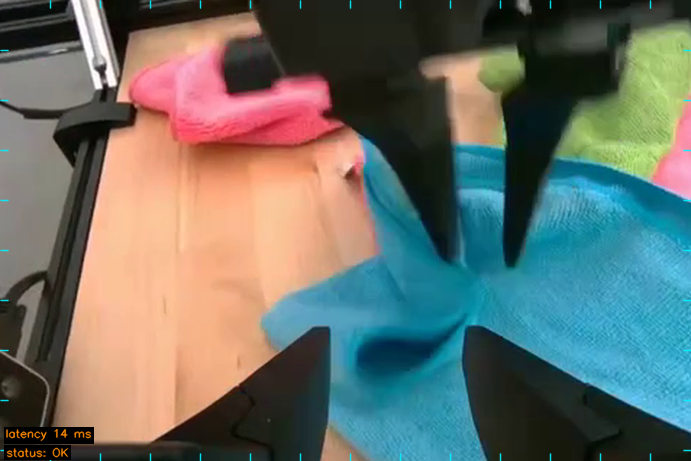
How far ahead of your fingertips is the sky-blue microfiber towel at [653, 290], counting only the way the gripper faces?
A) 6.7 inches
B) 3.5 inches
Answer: B) 3.5 inches
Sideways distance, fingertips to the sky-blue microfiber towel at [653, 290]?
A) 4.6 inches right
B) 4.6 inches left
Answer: A) 4.6 inches right
